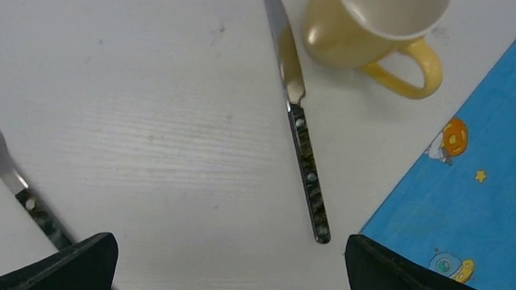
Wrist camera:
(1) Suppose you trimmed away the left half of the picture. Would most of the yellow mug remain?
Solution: yes
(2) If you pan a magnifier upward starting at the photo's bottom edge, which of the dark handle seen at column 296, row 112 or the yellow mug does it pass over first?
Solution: the dark handle
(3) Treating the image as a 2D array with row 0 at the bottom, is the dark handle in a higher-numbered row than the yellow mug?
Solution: no
